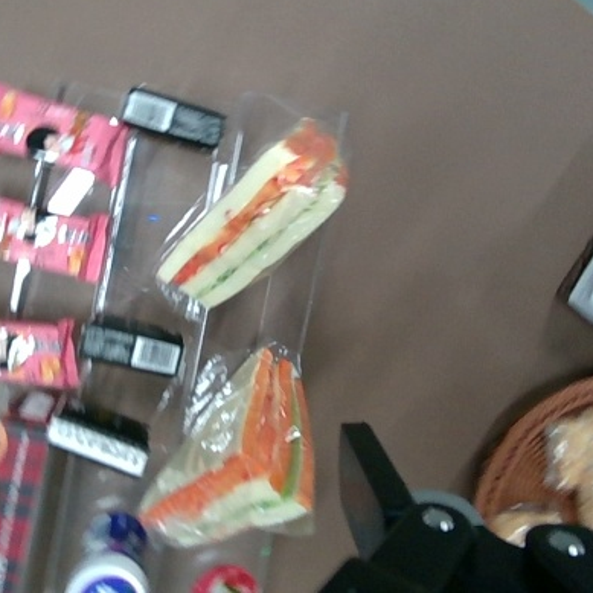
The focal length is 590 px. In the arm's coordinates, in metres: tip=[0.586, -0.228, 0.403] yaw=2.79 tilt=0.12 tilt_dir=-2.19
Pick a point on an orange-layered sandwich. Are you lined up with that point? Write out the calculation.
Orange-layered sandwich: at (243, 453)
Going straight down, the gripper lands at: (187, 298)
Gap right in the picture ≈ 0.031 m
Gap up in the picture ≈ -0.075 m
Picture right, in the arm's axes = (cos(yaw), sin(yaw)) = (cos(2.79), sin(2.79)) = (-0.939, 0.344)
Picture up, in the arm's axes = (-sin(yaw), cos(yaw)) = (-0.344, -0.939)
Move = gap right * picture right + gap up * picture up = 0.031 * (-0.939, 0.344) + (-0.075) * (-0.344, -0.939) = (-0.003, 0.081) m
Goal = tip + move = (0.586, -0.228) + (-0.003, 0.081) = (0.583, -0.147) m
Length of the move = sqrt((-0.003)^2 + 0.081^2) = 0.081 m
Lined up (within 0.02 m)? 0.081 >= 0.02, so no
